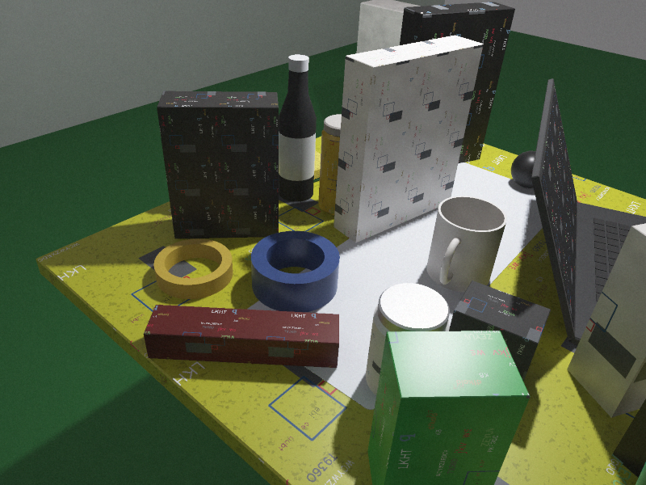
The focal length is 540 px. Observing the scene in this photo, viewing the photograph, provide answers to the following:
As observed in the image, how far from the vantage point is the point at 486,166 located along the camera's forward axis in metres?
1.052

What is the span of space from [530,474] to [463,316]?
162 millimetres

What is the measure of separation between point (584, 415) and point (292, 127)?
551 mm

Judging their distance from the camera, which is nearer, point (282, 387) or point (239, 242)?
point (282, 387)

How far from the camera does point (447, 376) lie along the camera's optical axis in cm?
39.7

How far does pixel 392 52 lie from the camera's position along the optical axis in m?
0.717

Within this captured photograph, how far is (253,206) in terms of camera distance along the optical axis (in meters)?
0.785

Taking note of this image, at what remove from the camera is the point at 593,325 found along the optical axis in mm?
577

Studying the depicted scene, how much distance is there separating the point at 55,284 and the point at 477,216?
1.945 ft

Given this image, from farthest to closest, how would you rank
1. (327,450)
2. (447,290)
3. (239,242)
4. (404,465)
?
(239,242) → (447,290) → (327,450) → (404,465)

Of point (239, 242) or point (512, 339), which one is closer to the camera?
point (512, 339)

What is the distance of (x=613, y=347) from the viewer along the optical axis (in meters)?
0.555

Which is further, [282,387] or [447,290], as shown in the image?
[447,290]

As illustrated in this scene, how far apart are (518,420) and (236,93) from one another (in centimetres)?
54.4

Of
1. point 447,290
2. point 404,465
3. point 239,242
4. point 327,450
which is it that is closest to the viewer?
point 404,465

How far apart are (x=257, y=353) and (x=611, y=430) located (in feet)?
1.255

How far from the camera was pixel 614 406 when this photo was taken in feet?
1.855

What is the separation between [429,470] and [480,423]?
0.067 metres

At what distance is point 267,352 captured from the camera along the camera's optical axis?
1.966ft

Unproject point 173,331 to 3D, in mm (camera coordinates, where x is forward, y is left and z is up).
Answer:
(591, 165, -98)

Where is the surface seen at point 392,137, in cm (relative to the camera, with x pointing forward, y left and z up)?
(74.8, -9.6, 14.7)

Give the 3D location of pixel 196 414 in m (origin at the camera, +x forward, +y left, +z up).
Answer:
(0.579, 0.136, -0.185)

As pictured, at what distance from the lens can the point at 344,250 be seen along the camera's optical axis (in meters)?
0.799
